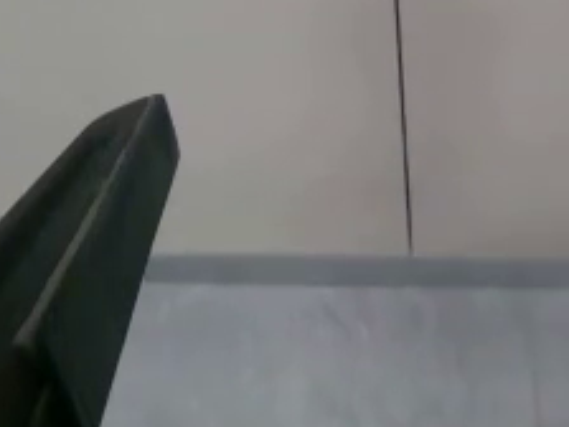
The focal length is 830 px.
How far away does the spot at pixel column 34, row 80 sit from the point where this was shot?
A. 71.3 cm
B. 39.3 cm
A
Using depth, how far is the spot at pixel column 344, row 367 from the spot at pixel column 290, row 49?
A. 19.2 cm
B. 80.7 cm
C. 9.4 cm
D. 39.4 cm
D
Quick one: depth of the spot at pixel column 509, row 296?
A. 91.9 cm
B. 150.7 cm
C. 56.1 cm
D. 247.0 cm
A
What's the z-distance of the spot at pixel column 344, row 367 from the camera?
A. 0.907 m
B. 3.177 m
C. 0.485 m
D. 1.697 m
A
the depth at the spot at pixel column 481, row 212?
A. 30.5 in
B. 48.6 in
A
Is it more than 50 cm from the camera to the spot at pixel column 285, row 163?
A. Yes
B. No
A
